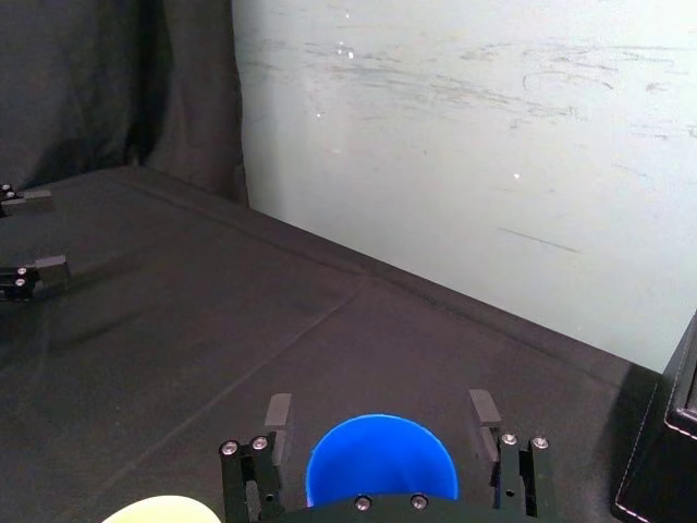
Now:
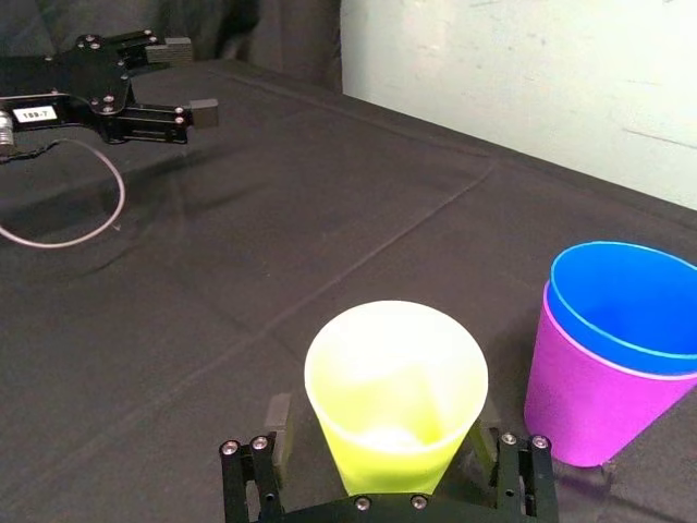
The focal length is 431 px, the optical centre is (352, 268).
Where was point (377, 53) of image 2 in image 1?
[287, 155]
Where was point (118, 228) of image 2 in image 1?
out of view
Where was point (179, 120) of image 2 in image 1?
[19, 282]
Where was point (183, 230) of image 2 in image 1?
[41, 372]
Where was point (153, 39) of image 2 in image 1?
[9, 194]
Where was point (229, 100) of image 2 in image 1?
[124, 215]
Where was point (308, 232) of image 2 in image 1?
[170, 368]
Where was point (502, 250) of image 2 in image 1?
[353, 379]
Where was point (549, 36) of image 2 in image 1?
[429, 149]
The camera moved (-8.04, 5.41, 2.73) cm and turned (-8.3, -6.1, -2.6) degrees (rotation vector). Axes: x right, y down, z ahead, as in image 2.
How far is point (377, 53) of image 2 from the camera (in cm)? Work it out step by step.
Match in image 1: (287, 155)
Lens distortion: small
Corrected for the turn = (287, 155) rotated by (8.3, 6.1, 2.6) degrees = (338, 85)
Parallax in x = 338 - 377 = -39 px
Pixels from centre = 338 - 352 = -14 px
Depth = (focal length * move right - pixels from centre * move ahead) / parallax = (431 * (-8.04) - (-14) * 2.73) / (-39) = (-3465.24 - (-38.22)) / (-39) = -3427.02 / (-39) = 87.9 cm
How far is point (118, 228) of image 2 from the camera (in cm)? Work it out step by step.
Match in image 1: out of view, so can't triangulate
Estimated depth: about 36.5 cm
